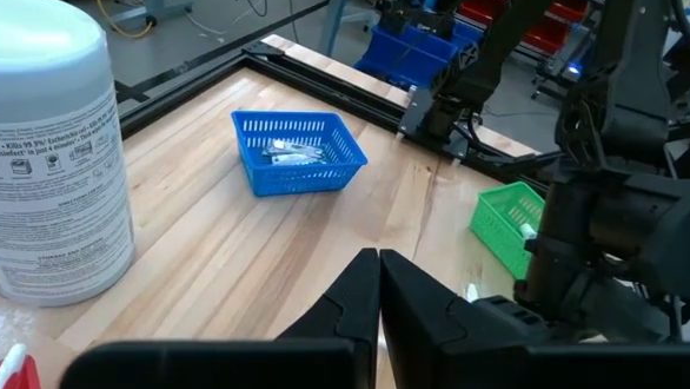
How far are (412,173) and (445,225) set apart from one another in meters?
0.11

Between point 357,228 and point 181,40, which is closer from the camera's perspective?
point 357,228

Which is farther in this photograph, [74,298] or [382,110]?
[382,110]

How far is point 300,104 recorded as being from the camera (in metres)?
0.66

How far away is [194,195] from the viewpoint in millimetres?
443

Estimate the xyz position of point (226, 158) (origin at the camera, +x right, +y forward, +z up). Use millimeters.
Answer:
(-156, 505, 47)

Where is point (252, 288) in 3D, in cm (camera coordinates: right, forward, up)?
(-9.2, 37.7, -9.3)

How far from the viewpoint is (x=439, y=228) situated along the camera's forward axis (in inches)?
20.80

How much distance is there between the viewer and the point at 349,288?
0.08 metres

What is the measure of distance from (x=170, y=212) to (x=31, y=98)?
22.8cm

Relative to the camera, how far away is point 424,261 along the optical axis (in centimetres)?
47.3

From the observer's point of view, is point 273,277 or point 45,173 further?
point 273,277

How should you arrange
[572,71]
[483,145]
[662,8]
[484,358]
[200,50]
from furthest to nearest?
[572,71] → [200,50] → [483,145] → [662,8] → [484,358]

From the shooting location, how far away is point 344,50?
10.061ft

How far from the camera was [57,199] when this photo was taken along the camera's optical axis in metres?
0.24

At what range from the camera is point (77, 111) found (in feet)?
0.73

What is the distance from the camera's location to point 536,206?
55.8 cm

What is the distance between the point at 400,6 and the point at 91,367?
8.161 ft

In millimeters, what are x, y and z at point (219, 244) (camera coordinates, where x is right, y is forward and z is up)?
(-133, 403, -53)

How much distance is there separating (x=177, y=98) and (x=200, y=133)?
73 mm

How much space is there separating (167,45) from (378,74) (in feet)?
4.40

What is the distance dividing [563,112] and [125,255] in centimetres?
40.7

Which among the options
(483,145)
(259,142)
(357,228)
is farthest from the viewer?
(483,145)
